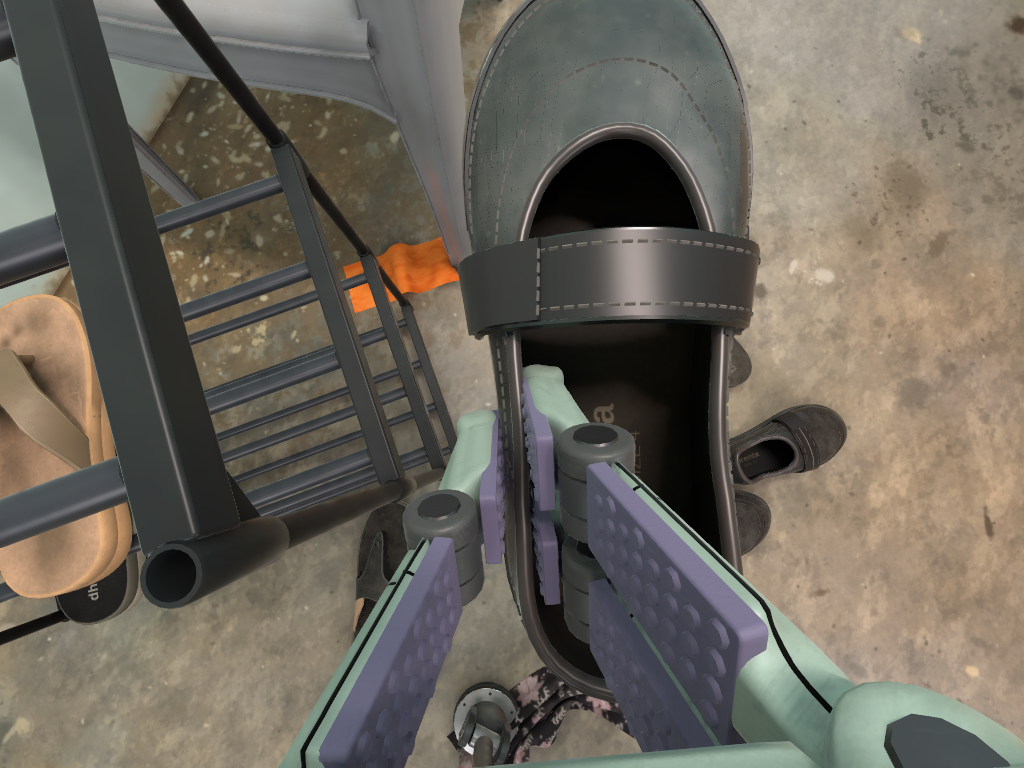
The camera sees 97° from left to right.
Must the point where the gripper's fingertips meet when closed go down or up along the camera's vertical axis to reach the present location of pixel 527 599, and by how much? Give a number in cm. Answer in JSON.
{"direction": "down", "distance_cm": 3.0}

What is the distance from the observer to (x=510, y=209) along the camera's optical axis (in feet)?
0.42

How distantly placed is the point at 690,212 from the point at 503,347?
0.09 meters

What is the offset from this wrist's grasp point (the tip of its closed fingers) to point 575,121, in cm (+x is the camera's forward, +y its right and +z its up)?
(0.0, 1.7, 9.6)

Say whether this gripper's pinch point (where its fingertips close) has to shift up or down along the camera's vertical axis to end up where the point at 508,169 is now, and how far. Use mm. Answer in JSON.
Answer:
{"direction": "up", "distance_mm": 83}

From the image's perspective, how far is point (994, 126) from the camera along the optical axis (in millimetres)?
807

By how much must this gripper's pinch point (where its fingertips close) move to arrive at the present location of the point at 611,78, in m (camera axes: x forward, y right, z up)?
(0.000, 0.028, 0.108)

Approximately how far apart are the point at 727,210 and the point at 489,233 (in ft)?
0.21

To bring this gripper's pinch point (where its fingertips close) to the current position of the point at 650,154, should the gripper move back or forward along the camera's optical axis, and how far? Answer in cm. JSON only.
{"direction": "forward", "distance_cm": 3.0}

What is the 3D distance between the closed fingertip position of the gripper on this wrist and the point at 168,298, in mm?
111

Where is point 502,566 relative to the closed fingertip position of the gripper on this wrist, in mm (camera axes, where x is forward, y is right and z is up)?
(584, -15, -264)

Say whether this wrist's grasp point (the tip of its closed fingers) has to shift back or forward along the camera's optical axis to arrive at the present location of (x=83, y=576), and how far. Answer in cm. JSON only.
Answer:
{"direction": "forward", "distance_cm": 14.9}

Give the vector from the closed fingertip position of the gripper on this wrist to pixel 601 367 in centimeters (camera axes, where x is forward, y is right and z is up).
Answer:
(2.8, 3.0, 2.7)

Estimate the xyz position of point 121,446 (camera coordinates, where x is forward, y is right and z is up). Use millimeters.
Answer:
(114, -97, -16)

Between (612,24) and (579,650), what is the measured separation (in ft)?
0.59

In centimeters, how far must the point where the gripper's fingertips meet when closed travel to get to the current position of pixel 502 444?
0.6

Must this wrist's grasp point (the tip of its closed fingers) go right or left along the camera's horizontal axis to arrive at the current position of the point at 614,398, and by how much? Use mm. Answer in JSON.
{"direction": "right", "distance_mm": 35}

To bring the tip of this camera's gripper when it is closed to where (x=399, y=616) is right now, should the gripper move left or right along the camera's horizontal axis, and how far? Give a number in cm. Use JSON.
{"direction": "left", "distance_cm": 1.7}

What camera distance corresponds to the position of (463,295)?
0.14m

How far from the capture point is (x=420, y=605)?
0.07m
